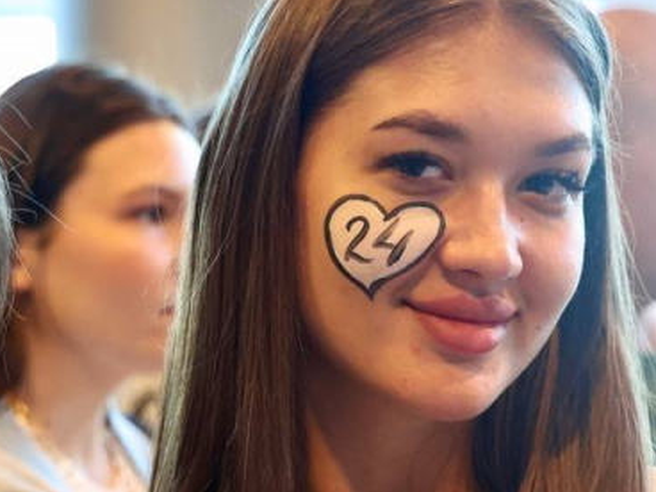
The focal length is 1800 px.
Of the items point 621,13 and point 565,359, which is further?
point 621,13

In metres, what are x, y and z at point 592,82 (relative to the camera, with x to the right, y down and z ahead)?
(0.22, -0.14, 1.56)

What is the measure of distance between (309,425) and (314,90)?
290 millimetres

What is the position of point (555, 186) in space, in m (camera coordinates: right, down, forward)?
(0.19, -0.05, 1.49)

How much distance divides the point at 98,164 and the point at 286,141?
2.93 ft

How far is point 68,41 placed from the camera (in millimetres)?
4661

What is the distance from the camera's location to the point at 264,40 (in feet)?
4.98

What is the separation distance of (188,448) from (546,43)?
17.8 inches

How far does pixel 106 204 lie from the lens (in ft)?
7.64

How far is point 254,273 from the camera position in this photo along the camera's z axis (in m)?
1.49

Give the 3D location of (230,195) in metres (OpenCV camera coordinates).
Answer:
(-0.08, -0.04, 1.51)

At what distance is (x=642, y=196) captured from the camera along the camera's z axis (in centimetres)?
249

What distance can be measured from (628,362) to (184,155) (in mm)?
948

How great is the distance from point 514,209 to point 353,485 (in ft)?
0.94

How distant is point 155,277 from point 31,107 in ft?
0.92

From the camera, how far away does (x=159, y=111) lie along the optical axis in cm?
243

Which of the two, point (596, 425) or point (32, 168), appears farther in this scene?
point (32, 168)

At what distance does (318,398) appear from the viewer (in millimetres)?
1561

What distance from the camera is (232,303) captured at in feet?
4.96

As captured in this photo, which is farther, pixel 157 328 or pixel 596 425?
pixel 157 328

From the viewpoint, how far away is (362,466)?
5.12 ft
